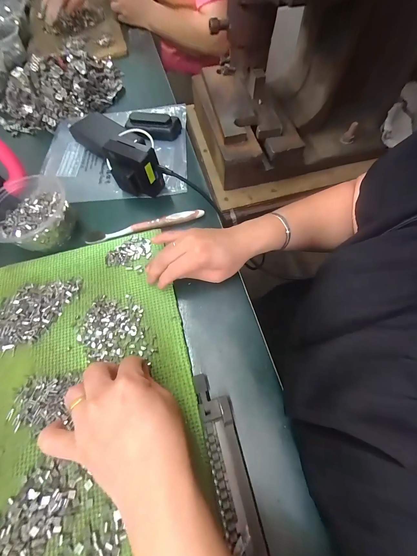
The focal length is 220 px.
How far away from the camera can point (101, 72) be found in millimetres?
517

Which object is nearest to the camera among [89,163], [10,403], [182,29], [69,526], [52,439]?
[52,439]

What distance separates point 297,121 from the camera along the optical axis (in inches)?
14.32

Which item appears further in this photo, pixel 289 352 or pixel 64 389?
pixel 64 389

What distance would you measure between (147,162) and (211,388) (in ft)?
1.037

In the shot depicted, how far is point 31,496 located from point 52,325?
16.6 centimetres

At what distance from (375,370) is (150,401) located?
16.3cm

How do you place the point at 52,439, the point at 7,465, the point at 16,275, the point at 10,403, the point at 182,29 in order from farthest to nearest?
the point at 182,29 > the point at 16,275 > the point at 10,403 > the point at 7,465 > the point at 52,439

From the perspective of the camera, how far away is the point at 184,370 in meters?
0.249

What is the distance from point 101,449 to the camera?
16.0cm

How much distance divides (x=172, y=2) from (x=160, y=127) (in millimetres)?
556

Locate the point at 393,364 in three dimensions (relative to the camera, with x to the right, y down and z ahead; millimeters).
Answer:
(121, 56, 143)

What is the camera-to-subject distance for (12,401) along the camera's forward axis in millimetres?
250

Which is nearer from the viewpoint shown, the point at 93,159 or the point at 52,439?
the point at 52,439

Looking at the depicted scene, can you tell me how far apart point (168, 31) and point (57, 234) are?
76.7cm

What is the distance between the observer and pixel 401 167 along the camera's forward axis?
0.213m

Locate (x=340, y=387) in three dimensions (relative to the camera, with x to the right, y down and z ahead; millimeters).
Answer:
(89, 74, 148)

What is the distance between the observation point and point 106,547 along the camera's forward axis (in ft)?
0.633

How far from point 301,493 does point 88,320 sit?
0.952 feet

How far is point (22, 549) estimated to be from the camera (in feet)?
0.639

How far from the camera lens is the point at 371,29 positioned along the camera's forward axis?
0.279 meters

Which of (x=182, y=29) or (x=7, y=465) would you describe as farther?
(x=182, y=29)

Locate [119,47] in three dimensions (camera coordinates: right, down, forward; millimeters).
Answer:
(-247, -636, 606)
